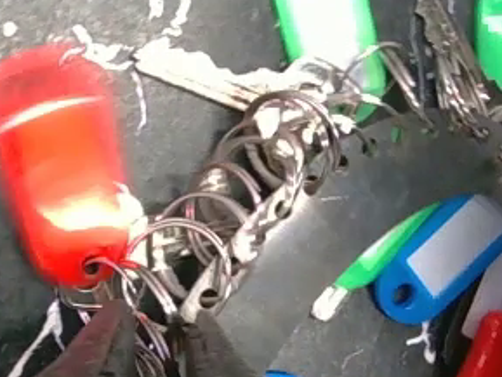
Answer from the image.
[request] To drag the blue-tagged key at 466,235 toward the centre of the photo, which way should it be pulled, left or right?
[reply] left
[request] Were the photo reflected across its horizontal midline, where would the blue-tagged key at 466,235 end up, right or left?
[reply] right
